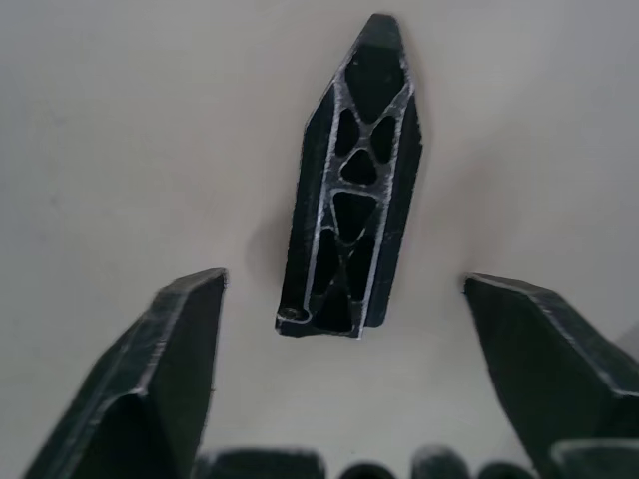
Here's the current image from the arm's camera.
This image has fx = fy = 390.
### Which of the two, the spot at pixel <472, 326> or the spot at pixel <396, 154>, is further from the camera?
The spot at pixel <472, 326>.

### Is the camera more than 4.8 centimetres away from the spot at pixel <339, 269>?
Yes.

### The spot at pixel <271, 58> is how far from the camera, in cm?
9.8 centimetres.

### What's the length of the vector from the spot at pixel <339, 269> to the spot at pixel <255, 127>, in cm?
4.4 centimetres.

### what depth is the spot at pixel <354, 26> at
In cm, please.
9.4 centimetres.

